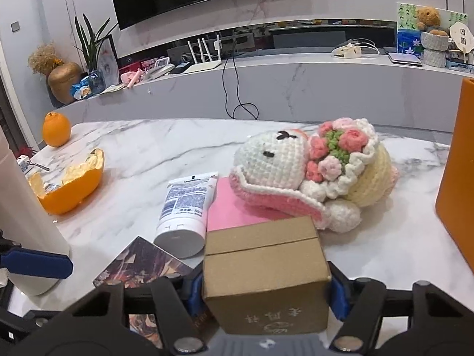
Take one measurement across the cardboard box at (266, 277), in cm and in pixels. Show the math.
Real size ≈ 5.1 cm
Endpoints: (203, 283), (329, 272)
Apparent size = √((329 - 203)² + (283 - 272)²) = 126 px
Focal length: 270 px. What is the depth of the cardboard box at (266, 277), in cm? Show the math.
Distance from the camera = focal length · real size / apparent size = 270 · 5.1 / 126 = 10.9 cm
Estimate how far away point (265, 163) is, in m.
0.190
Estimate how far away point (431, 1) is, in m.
0.883
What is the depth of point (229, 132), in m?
0.383
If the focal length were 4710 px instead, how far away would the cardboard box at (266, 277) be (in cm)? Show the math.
Distance from the camera = focal length · real size / apparent size = 4710 · 5.1 / 126 = 190.6 cm
